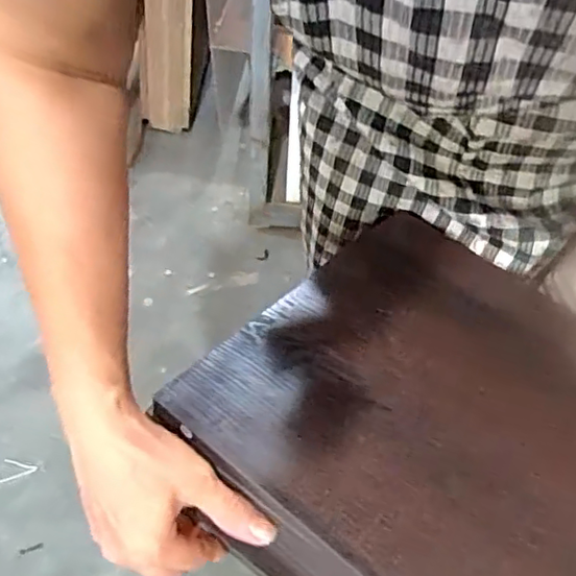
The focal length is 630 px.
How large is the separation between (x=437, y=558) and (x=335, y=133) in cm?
33.5

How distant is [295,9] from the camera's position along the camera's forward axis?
0.28 metres

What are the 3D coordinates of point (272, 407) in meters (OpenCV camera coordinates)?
(-0.009, 0.076, 0.395)

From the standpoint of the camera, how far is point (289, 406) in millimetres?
396

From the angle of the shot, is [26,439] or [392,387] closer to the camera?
[392,387]

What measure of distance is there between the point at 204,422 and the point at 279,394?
0.05m

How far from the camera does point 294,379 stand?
409 millimetres

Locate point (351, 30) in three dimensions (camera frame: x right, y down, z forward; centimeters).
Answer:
(2.8, -11.1, 28.2)

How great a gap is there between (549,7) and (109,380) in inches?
10.57

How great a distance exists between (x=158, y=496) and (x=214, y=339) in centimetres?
92.4

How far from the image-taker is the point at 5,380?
3.706 feet

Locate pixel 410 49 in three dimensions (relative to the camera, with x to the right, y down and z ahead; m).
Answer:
(0.053, -0.101, 0.276)

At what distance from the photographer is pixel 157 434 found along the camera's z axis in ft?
1.14

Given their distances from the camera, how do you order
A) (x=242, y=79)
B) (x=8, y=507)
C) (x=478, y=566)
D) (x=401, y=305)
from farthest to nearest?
(x=242, y=79), (x=8, y=507), (x=401, y=305), (x=478, y=566)

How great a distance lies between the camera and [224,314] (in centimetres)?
128.0

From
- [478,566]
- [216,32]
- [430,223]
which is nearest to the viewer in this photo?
[478,566]

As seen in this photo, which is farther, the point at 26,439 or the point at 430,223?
the point at 26,439

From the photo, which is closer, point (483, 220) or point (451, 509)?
point (451, 509)

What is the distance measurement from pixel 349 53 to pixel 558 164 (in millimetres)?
225

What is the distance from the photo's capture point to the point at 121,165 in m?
0.39

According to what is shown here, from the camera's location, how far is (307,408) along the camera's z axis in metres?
0.39

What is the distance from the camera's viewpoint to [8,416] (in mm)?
1076

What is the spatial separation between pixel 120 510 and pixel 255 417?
0.311ft
